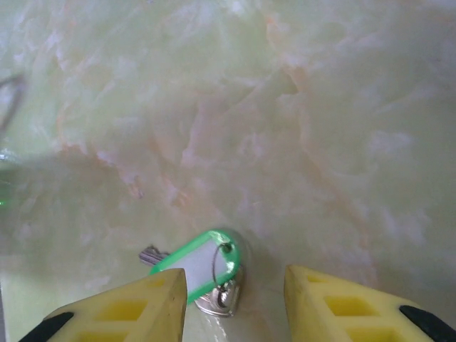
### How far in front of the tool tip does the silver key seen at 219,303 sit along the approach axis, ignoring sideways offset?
Approx. 0.012 m.

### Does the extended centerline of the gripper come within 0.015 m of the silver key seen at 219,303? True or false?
False

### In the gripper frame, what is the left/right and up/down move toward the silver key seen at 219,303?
Left: 0.006 m / down: 0.025 m.

